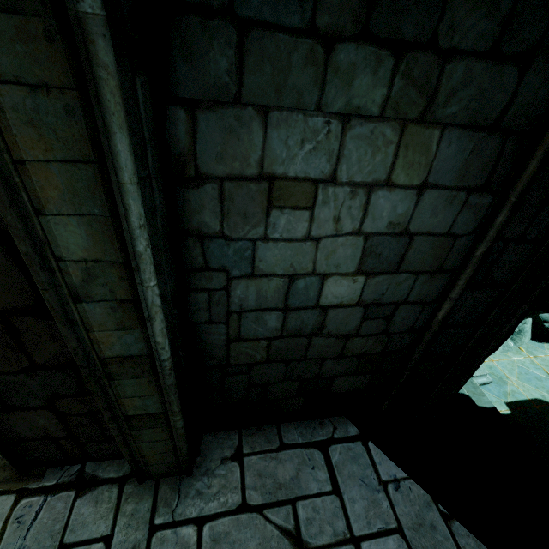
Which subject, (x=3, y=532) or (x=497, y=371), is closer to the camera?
(x=3, y=532)

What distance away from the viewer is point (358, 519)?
258 centimetres

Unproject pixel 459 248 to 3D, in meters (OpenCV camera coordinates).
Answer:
(1.41, -0.20, 2.09)

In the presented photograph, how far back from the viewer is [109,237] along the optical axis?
3.94ft

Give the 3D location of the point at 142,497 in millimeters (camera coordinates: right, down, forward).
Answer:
(-1234, 2086, 2572)

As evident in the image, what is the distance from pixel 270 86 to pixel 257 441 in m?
3.27

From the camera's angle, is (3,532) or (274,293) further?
(3,532)

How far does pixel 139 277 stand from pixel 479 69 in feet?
6.62

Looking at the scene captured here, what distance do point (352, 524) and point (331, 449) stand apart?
0.64 metres

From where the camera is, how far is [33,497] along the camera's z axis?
8.17 feet

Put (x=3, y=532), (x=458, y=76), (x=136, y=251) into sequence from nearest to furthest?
(x=136, y=251)
(x=458, y=76)
(x=3, y=532)

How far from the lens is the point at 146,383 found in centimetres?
182

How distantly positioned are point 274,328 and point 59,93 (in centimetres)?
184

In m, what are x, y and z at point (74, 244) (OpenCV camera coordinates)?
(-0.87, -0.13, 1.20)

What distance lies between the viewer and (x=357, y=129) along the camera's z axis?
4.86 ft

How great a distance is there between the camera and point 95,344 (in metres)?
1.55

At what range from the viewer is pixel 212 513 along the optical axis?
252 centimetres

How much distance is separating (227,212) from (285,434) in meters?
2.71

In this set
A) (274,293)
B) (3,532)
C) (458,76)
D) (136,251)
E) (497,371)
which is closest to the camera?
(136,251)

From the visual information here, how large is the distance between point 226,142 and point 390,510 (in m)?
3.50

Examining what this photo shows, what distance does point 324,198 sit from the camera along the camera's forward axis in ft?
5.46

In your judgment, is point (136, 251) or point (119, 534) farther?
point (119, 534)

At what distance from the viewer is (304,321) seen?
7.45ft
